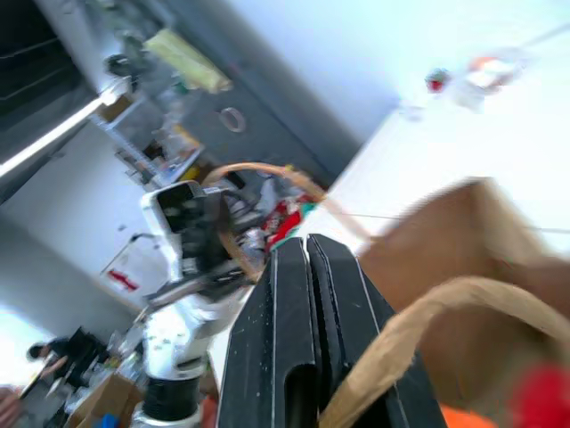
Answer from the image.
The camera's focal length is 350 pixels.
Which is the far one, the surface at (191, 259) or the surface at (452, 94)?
The surface at (452, 94)
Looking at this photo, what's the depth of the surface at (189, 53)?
Approx. 1115 mm
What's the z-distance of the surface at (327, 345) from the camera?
Approx. 63 mm
